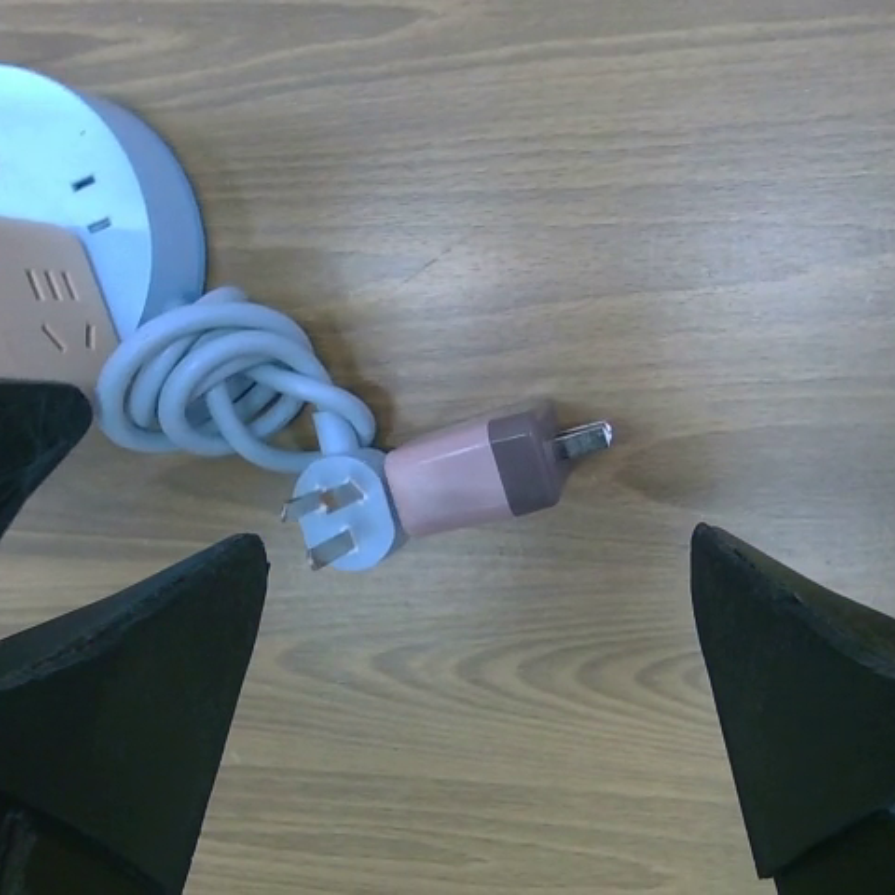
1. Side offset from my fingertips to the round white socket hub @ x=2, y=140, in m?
left by 0.138 m
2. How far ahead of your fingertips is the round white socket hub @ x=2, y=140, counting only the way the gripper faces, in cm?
12.4 cm
